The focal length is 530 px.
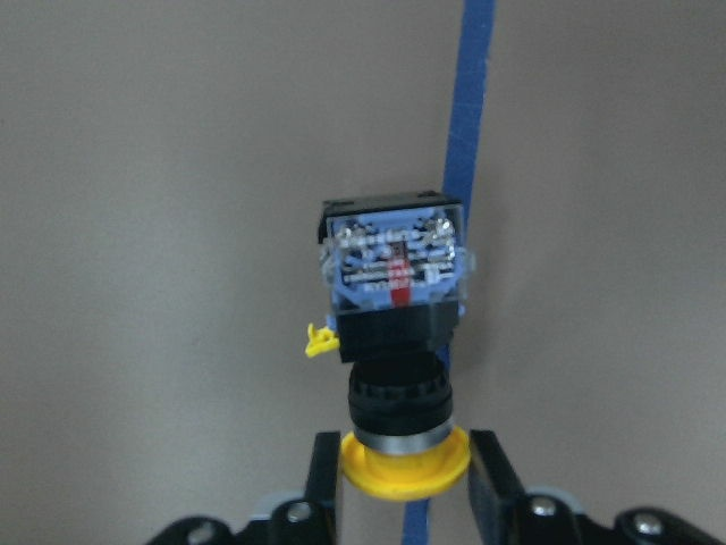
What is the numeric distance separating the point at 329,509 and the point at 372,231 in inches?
2.84

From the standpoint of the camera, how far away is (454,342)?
0.597ft

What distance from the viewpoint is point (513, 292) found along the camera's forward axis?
179 millimetres

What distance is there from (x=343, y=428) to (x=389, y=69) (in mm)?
123

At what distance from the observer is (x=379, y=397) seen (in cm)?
14.8

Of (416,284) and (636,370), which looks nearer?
(416,284)

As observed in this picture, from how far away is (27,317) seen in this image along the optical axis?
182 millimetres

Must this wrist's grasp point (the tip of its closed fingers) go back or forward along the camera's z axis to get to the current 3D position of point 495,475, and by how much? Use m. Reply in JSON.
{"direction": "back", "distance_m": 0.028}

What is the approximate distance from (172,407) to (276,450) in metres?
0.040

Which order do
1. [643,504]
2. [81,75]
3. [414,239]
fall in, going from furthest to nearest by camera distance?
1. [643,504]
2. [81,75]
3. [414,239]

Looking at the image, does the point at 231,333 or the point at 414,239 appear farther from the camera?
the point at 231,333

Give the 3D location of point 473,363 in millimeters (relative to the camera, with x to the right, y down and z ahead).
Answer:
(38, 31, 183)

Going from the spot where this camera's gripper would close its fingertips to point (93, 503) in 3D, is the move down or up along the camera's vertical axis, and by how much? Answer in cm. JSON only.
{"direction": "down", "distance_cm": 2.7}

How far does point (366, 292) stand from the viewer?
148 mm

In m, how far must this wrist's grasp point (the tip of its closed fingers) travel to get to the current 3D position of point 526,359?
0.057

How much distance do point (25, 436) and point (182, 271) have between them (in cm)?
8.5

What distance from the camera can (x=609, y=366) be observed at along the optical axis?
183mm

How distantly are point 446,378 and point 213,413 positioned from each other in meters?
0.087

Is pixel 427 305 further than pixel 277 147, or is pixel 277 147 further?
pixel 277 147

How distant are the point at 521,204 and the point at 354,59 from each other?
0.235ft

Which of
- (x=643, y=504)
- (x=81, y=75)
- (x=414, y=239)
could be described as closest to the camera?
(x=414, y=239)

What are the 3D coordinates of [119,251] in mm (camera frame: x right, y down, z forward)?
(-83, -8, 178)

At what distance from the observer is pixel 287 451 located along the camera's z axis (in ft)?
0.621

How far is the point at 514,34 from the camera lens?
0.545 feet

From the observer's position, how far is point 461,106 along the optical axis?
170 mm

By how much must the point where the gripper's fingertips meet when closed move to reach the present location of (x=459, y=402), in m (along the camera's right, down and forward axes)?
(0.021, -0.013, 0.025)

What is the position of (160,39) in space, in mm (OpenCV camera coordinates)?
(-65, -75, 167)
